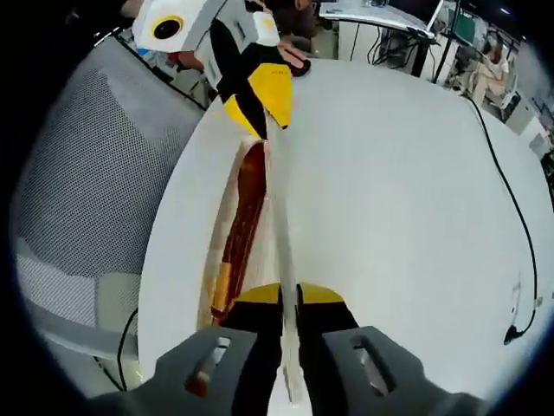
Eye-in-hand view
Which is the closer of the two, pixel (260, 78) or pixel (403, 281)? pixel (260, 78)
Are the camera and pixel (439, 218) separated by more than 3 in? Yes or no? yes
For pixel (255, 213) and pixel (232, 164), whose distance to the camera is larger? pixel (232, 164)
